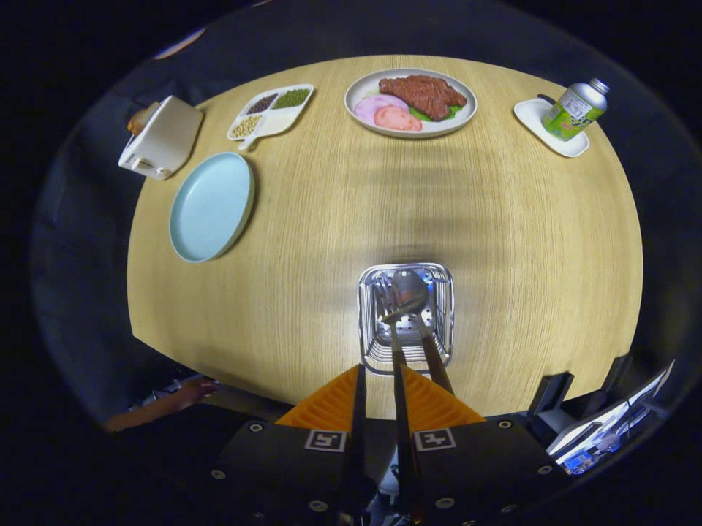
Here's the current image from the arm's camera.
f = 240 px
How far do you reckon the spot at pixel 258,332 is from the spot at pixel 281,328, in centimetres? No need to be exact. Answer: 5 centimetres
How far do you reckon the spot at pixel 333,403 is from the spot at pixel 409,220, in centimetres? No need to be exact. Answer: 25 centimetres
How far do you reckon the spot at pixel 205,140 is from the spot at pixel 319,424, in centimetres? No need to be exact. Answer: 61 centimetres
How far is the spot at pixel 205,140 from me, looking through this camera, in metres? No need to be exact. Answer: 0.40 metres
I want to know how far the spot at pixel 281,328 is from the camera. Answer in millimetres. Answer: 314 millimetres
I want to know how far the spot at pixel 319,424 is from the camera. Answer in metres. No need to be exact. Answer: 0.08 metres
